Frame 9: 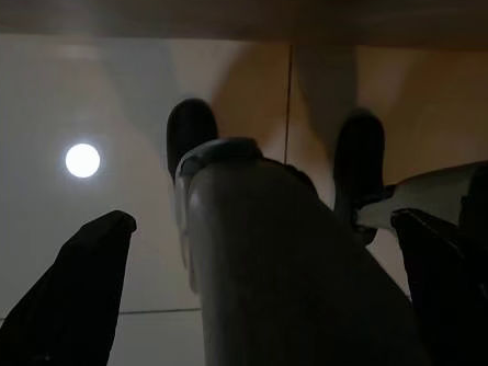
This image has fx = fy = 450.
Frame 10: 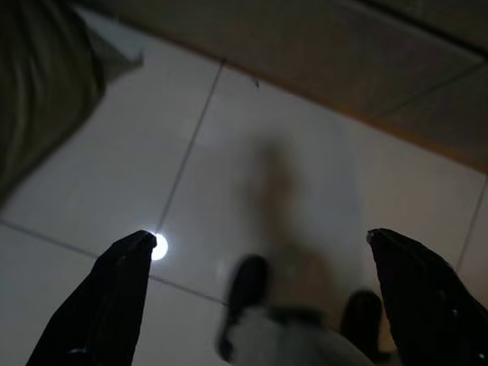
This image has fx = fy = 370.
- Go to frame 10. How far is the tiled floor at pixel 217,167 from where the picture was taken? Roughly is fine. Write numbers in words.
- Sixty-eight centimetres
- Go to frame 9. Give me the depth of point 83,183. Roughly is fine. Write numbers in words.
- Fifty-nine centimetres
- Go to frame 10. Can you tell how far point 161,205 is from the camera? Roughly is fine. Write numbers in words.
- Sixty-seven centimetres
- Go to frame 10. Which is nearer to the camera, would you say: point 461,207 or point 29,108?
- Point 29,108
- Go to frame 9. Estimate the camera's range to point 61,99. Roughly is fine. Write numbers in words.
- Fifty-six centimetres
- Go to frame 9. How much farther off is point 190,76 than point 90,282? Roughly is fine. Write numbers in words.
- Forty-eight centimetres
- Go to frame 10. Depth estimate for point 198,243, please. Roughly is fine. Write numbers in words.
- Sixty-six centimetres
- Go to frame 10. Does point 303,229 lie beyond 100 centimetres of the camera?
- No
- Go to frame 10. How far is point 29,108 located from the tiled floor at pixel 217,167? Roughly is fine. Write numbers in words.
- Thirty-one centimetres
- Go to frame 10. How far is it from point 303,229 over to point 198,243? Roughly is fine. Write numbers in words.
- Nineteen centimetres
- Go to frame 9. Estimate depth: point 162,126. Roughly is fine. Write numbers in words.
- Fifty-eight centimetres
